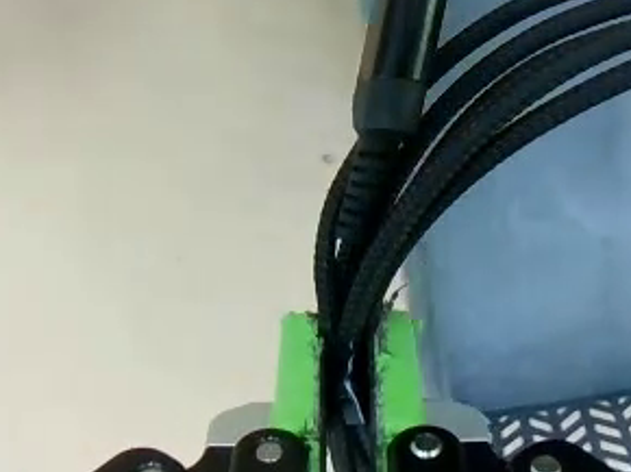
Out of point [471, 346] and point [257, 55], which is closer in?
point [257, 55]
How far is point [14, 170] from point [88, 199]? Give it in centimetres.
4.0
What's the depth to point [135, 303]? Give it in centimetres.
39.1
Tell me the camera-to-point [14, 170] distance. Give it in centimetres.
36.1
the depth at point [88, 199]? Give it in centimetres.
36.6
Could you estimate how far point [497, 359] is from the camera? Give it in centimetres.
39.0
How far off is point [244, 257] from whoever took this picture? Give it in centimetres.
37.5
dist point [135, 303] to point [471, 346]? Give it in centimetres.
16.9
